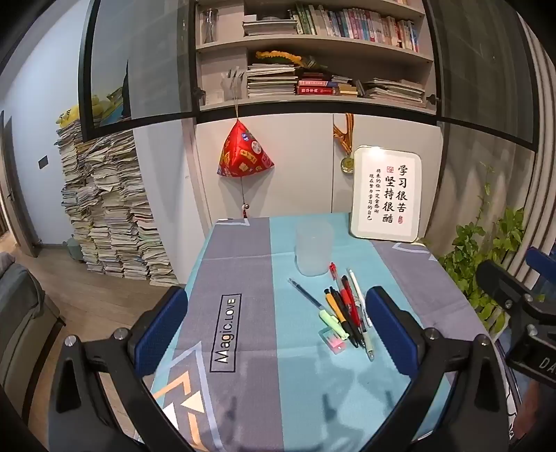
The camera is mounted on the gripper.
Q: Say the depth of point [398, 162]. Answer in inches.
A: Relative to the camera, point [398, 162] sits at a depth of 18.9 in.
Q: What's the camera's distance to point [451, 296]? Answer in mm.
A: The distance between the lens and point [451, 296] is 316 mm.
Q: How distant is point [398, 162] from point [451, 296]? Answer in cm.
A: Taking depth into account, point [451, 296] and point [398, 162] are 35.5 cm apart.
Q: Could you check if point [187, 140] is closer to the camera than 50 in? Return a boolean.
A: True
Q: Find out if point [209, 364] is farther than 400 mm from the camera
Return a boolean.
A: False
